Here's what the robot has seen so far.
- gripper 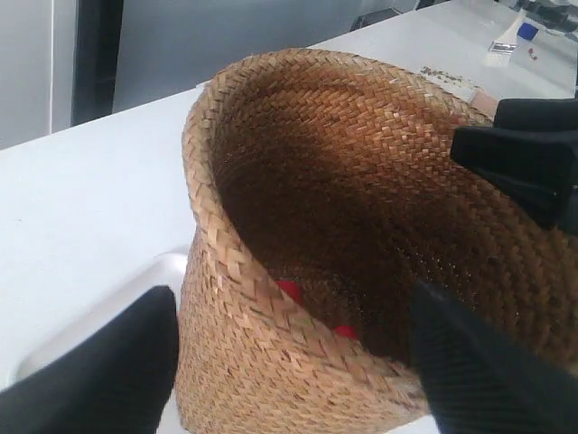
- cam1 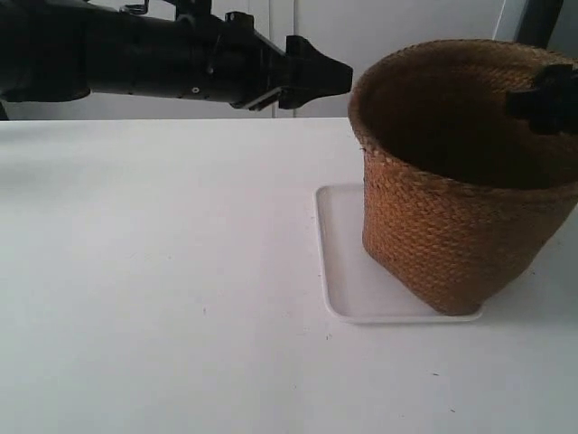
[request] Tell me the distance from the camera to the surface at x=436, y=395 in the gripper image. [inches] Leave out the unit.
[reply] 4.1
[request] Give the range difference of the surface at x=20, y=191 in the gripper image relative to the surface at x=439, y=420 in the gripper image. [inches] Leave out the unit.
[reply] 14.4
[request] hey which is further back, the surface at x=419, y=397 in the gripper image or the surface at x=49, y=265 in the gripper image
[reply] surface at x=49, y=265 in the gripper image
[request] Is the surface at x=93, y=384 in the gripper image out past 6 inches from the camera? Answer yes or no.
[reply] no
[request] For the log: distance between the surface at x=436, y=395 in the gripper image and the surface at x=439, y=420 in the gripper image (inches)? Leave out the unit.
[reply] 0.2
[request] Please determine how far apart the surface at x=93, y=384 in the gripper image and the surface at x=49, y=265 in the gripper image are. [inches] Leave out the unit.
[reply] 15.2
